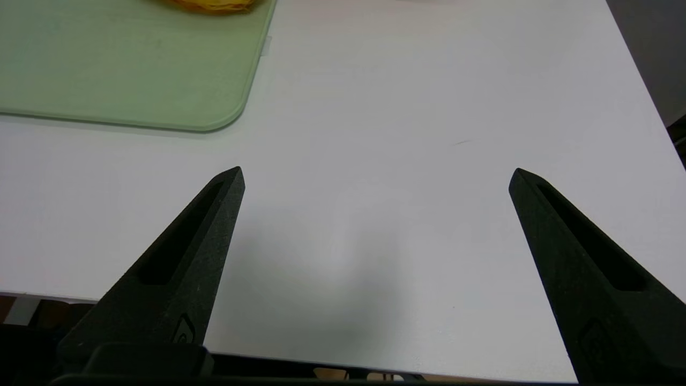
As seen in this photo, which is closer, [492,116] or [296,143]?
[296,143]

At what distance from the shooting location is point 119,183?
0.893 feet

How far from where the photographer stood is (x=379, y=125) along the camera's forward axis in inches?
12.32

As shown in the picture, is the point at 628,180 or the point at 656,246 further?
the point at 628,180

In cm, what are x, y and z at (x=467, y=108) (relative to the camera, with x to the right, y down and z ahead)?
(11.5, -8.3, 32.9)

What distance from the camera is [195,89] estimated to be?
0.321m

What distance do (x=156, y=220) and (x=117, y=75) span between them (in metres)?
0.163

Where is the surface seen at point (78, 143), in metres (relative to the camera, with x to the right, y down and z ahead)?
(-0.224, -0.043, 0.288)

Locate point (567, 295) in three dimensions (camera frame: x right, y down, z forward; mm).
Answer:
(54, 25, 85)

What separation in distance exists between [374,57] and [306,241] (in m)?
0.211

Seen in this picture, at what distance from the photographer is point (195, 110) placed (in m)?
0.310

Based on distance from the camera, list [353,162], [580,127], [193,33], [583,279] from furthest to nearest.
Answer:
1. [193,33]
2. [580,127]
3. [353,162]
4. [583,279]

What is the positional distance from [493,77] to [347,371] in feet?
1.002

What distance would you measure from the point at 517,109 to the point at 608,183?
0.100 meters

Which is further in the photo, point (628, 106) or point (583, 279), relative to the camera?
point (628, 106)

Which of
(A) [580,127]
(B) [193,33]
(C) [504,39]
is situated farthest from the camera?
(C) [504,39]

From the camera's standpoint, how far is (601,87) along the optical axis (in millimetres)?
352

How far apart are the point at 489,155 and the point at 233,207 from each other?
0.255m

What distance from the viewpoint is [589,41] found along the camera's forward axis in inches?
15.30

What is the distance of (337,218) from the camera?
10.52 inches

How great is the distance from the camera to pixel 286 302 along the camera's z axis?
236 mm

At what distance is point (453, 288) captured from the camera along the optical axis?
24.5cm

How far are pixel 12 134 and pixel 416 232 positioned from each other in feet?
1.128
